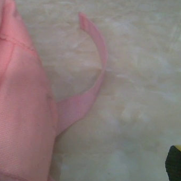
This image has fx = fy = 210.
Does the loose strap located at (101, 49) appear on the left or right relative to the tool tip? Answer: The loose strap located at (101, 49)? right.
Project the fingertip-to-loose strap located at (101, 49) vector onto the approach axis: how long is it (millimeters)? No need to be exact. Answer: About 192 mm along the axis.
